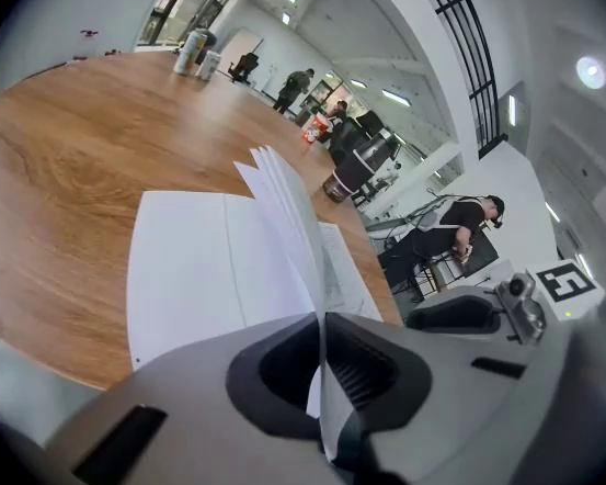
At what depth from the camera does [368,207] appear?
3458 millimetres

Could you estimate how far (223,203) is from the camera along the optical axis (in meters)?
0.21

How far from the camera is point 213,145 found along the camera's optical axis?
26.7 cm

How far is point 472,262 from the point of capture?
1.97 metres

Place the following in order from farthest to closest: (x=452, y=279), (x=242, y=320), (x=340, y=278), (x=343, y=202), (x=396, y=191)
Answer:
1. (x=396, y=191)
2. (x=452, y=279)
3. (x=343, y=202)
4. (x=340, y=278)
5. (x=242, y=320)

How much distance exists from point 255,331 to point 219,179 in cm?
23.8

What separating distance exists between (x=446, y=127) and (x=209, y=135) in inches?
164.98

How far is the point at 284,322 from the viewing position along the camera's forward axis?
98 mm

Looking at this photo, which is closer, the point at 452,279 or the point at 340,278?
the point at 340,278

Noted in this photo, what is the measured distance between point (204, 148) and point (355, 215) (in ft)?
1.55

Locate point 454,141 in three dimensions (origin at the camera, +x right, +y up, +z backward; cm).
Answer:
(282.8, 189.2, -202.9)

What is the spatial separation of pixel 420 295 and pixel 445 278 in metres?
0.63

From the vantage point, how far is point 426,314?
0.13 m

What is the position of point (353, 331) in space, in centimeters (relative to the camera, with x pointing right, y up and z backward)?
(2.6, -4.9, -8.2)

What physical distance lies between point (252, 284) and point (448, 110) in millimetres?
3393

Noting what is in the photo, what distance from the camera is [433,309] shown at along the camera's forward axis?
0.423 feet

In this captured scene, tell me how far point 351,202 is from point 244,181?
43.0 cm

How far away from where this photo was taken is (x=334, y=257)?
30.8 centimetres

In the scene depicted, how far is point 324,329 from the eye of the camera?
0.343 ft

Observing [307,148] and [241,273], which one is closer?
[241,273]

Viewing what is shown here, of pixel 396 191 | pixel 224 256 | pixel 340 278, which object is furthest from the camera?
pixel 396 191

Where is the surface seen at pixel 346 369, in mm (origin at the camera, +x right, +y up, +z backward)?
(24, -75, -82)

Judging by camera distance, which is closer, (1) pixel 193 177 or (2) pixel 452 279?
(1) pixel 193 177
